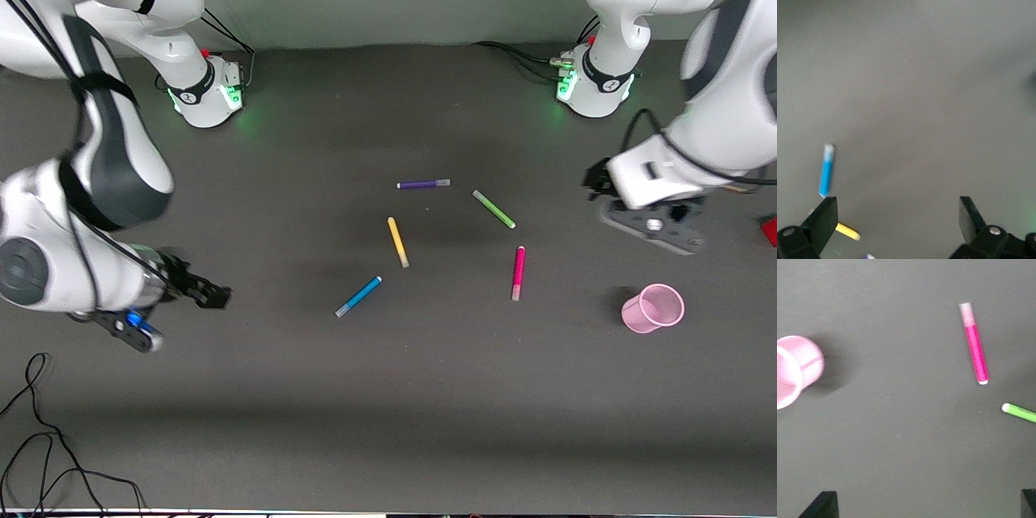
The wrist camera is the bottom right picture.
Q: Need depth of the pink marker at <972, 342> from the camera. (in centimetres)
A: 48.3 cm
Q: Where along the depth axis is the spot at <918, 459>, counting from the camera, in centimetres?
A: 55.8 cm
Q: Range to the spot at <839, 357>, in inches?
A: 20.3 in
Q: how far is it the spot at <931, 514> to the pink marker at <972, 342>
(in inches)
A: 13.3 in
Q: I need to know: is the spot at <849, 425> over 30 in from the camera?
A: no
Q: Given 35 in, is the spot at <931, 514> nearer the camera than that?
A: yes
